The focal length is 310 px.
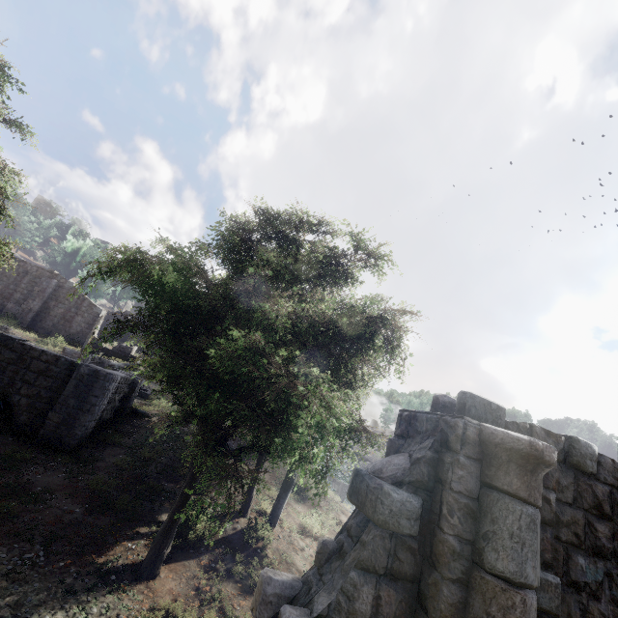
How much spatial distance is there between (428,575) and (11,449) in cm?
1375

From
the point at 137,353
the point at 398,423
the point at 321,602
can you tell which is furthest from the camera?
the point at 137,353

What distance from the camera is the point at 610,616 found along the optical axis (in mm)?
3455

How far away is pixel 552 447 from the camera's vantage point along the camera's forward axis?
10.2 ft

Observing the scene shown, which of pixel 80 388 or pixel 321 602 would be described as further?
pixel 80 388

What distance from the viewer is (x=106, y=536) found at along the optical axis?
8422 millimetres

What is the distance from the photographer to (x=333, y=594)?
9.34 ft

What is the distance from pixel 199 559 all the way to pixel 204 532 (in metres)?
1.01

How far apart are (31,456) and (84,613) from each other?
6590 millimetres

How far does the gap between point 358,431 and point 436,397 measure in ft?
7.31

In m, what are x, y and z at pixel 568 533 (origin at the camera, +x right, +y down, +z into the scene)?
(3.02, 2.61, 3.59)

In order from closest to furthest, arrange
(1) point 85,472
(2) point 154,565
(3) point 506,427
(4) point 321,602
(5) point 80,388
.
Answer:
(4) point 321,602 < (3) point 506,427 < (2) point 154,565 < (1) point 85,472 < (5) point 80,388

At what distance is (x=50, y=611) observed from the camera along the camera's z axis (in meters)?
6.05

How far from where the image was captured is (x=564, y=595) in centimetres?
339

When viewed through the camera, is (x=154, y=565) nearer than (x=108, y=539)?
Yes

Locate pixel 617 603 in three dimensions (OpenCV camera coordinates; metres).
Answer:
(3.51, 3.35, 3.51)

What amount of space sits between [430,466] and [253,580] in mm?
8210

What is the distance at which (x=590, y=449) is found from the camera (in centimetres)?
388

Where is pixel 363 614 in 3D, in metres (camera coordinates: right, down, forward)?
(0.50, 2.81, 2.84)

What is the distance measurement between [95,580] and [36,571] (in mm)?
1220

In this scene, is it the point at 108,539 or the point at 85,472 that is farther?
the point at 85,472

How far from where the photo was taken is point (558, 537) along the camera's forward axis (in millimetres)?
3551

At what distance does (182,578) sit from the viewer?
7.95 meters
